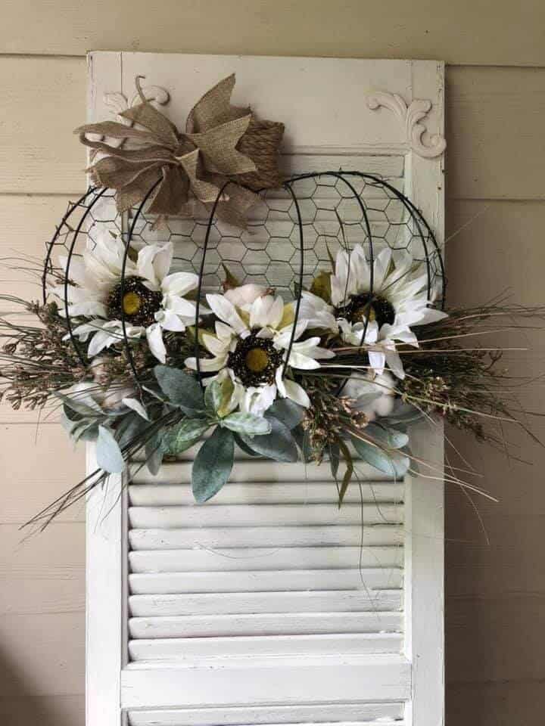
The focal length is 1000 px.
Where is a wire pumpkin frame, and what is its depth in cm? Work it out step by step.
Position in the image: (302, 225)
Edges: (48, 255), (429, 225)
Apparent span = sqrt((429 - 48)**2 + (255 - 225)**2) = 382 px
Physical span ~ 44.2 cm
Depth = focal length * physical span / apparent span = 1000 * 44.2 / 382 = 115.7 cm
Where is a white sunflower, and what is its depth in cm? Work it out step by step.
Position in the image: (135, 297)
Edges: (54, 288), (205, 311)
Apparent span = sqrt((205 - 54)**2 + (311 - 288)**2) = 153 px
Physical span ~ 16.5 cm
Depth = focal length * physical span / apparent span = 1000 * 16.5 / 153 = 107.8 cm
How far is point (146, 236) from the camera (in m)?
1.14
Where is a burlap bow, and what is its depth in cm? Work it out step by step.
Position in the image: (188, 157)
Edges: (91, 157), (276, 154)
Apparent span = sqrt((276 - 91)**2 + (157 - 154)**2) = 185 px
Physical span ~ 20.3 cm
Depth = focal length * physical span / apparent span = 1000 * 20.3 / 185 = 109.7 cm
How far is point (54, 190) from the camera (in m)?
1.19
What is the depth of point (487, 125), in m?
1.21
